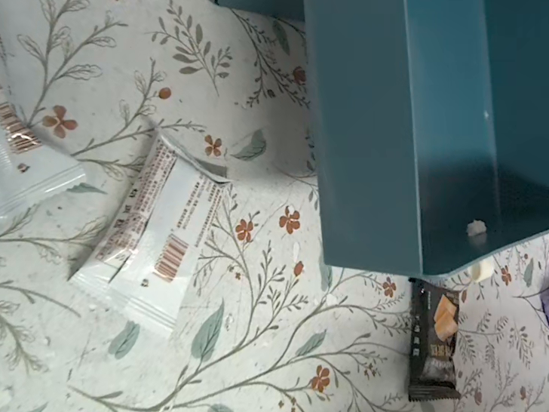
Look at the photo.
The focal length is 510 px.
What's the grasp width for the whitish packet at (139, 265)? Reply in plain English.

Close to 0.043 m.

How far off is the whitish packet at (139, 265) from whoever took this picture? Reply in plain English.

I'd say 0.235 m.

